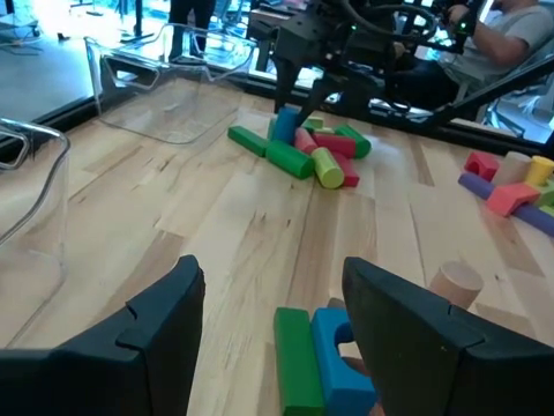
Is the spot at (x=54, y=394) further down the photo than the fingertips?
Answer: Yes.
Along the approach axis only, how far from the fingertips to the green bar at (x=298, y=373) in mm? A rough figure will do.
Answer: 89 mm.
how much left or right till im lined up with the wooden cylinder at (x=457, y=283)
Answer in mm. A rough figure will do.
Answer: Right by 143 mm.
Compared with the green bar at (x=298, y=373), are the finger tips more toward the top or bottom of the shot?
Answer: Top.
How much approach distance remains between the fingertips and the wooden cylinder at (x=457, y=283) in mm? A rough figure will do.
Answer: 132 mm.
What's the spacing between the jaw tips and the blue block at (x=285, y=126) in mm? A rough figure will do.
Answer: 428 mm.
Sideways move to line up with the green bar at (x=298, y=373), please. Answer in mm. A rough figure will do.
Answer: Right by 27 mm.
